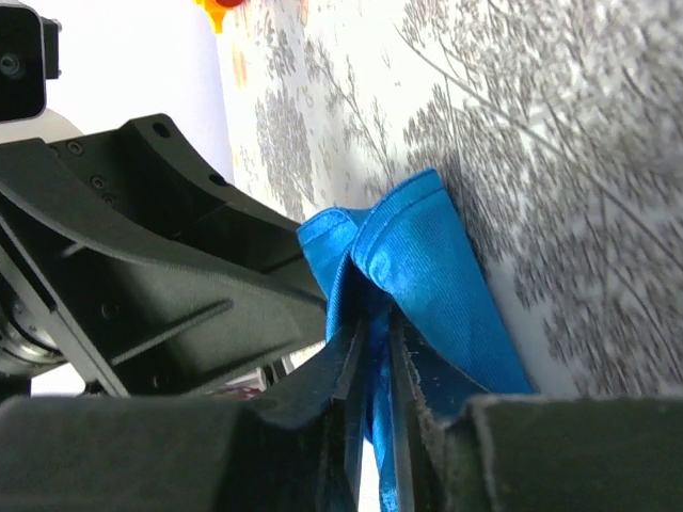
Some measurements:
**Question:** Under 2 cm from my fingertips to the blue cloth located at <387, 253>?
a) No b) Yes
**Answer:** a

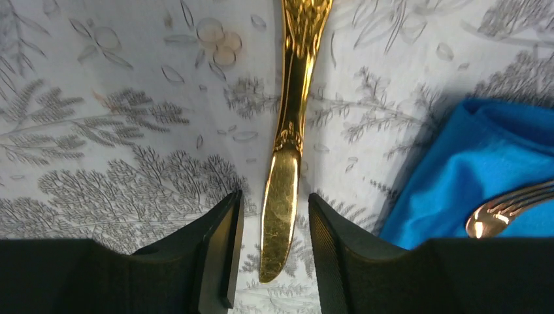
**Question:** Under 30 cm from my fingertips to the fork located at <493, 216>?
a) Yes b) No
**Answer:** a

